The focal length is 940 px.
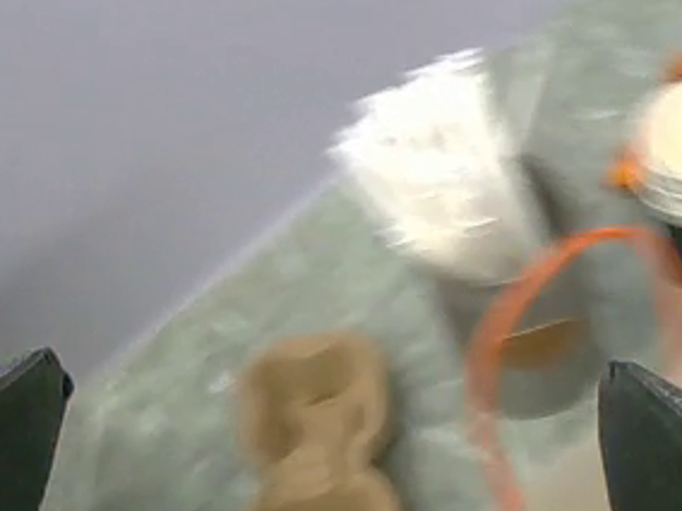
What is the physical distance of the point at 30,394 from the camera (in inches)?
5.29

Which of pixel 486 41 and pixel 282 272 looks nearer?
pixel 282 272

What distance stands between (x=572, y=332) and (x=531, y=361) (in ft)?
0.10

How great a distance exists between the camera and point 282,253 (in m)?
0.82

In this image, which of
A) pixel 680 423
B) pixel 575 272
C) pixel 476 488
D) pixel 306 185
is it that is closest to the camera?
pixel 680 423

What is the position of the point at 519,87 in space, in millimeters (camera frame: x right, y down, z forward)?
(164, -154, 859)

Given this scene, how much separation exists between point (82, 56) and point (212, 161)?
15.0 cm

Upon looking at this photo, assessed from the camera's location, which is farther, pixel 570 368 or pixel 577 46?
pixel 577 46

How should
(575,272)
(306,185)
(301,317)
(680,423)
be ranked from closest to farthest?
1. (680,423)
2. (575,272)
3. (301,317)
4. (306,185)

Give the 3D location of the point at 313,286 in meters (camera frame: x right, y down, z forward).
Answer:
(-0.022, 0.026, 0.784)

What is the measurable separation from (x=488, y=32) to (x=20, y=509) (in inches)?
32.15

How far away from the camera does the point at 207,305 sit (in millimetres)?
807

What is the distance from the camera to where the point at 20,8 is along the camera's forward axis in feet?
2.00

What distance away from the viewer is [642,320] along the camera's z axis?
66.8 cm

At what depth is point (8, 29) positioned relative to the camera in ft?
2.01

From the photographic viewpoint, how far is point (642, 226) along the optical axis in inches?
28.26

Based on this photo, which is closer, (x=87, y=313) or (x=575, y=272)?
(x=575, y=272)

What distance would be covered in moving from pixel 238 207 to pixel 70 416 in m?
0.22

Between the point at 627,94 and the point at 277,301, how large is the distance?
1.155 feet

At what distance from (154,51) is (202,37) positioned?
40 mm

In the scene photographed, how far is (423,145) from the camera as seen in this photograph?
21.59 inches

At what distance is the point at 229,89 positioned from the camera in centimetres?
74.1

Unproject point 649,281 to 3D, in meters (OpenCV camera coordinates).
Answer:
(0.227, 0.019, 0.686)
